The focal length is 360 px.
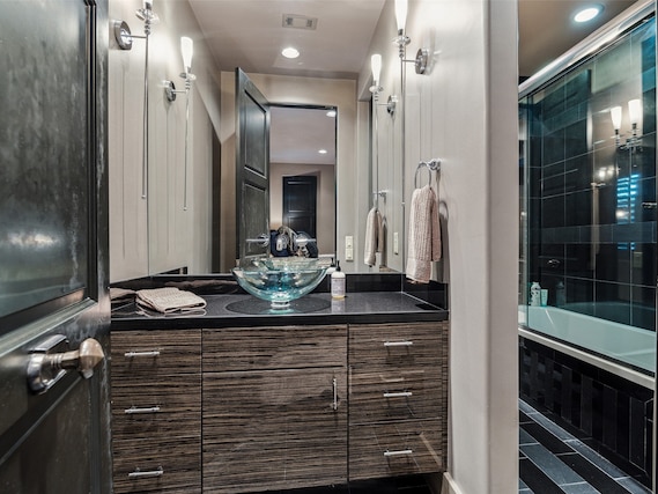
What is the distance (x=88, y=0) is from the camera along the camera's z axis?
82cm

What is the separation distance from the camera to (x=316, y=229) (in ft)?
6.62

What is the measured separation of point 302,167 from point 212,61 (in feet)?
2.35

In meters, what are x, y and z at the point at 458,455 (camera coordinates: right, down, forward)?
(0.50, 0.80, 1.38)

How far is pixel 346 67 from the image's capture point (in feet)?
6.57

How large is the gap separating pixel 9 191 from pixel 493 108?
1212 mm

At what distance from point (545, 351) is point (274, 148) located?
82.4 inches

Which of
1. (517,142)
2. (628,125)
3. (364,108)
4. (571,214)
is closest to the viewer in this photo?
(517,142)

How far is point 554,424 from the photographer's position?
211 centimetres

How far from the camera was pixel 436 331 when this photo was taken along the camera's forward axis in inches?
57.0

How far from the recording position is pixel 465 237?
1.29 meters

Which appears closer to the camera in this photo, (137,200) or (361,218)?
(137,200)

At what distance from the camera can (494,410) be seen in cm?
117

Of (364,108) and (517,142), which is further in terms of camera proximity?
(364,108)

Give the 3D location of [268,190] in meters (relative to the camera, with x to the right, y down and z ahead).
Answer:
(-0.32, -0.30, 1.95)

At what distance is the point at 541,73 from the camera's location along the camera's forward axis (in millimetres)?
2689

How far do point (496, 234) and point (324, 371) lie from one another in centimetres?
81

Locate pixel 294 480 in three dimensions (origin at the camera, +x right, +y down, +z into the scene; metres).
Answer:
(-0.13, 0.91, 1.41)

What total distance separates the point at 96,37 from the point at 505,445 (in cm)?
163

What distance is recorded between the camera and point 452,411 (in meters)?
1.41

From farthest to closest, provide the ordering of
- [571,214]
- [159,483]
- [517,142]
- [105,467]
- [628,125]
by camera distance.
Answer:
[571,214] → [628,125] → [159,483] → [517,142] → [105,467]

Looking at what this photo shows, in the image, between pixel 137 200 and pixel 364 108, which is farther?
pixel 364 108

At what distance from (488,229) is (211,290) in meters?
1.42
